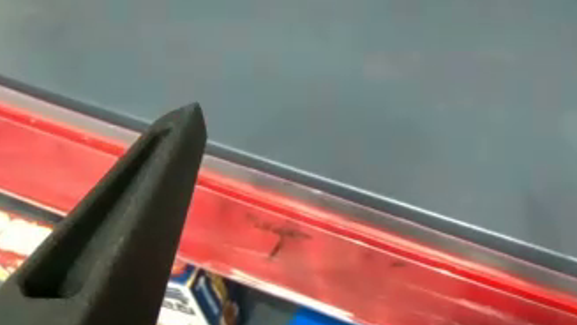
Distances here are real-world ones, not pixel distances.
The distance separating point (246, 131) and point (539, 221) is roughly 4.6 inches.
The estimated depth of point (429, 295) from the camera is 8.1 inches.
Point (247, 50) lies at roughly 10.1 inches from the camera.
